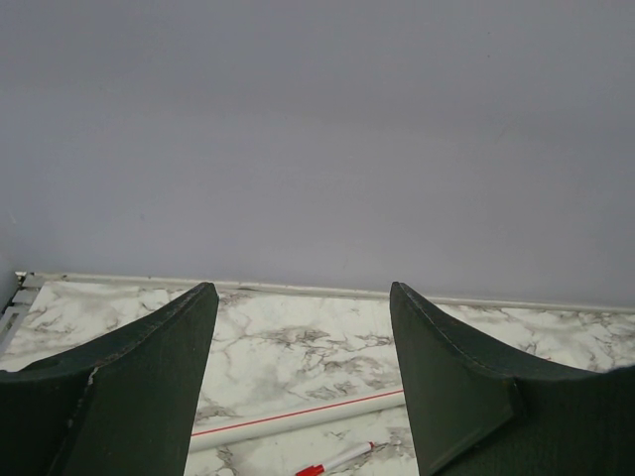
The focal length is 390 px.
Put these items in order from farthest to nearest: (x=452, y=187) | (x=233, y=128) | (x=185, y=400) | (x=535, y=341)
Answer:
(x=535, y=341) → (x=452, y=187) → (x=233, y=128) → (x=185, y=400)

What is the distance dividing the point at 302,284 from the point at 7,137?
0.436 meters

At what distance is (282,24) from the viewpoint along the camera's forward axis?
0.367 meters

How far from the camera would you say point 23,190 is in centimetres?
49.8

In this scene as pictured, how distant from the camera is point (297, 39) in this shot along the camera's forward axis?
14.86 inches

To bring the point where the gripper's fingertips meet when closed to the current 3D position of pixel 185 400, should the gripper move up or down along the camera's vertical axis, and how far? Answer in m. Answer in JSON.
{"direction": "down", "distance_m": 0.027}

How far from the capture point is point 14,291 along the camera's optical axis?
587 mm

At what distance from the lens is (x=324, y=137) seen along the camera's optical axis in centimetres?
45.7

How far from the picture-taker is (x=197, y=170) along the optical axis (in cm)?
48.5

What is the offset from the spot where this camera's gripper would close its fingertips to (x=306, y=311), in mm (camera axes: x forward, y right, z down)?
(474, -17, 91)

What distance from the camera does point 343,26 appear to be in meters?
0.371

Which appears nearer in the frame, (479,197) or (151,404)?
(151,404)

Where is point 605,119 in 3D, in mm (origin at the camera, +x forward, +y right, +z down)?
(455, 337, -146)

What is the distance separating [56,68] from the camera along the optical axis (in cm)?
38.9

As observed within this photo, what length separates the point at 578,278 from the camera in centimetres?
67.3

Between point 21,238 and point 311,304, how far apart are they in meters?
0.439

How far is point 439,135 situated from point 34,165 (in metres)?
0.492

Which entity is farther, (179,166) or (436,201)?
(436,201)

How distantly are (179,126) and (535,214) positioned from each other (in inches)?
19.54

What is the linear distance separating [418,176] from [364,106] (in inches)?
4.90

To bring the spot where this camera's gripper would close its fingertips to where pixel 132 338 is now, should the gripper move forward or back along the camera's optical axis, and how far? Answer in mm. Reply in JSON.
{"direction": "back", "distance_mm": 59}

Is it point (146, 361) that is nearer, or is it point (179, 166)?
point (146, 361)

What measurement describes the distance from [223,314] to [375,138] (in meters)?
0.344

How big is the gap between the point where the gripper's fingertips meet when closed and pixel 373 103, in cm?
33.6

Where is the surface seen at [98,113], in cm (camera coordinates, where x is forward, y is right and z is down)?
(42.6, -24.6, -14.3)

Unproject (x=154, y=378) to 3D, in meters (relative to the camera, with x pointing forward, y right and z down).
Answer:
(0.093, -0.040, 0.033)

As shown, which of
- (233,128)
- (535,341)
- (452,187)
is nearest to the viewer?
(233,128)
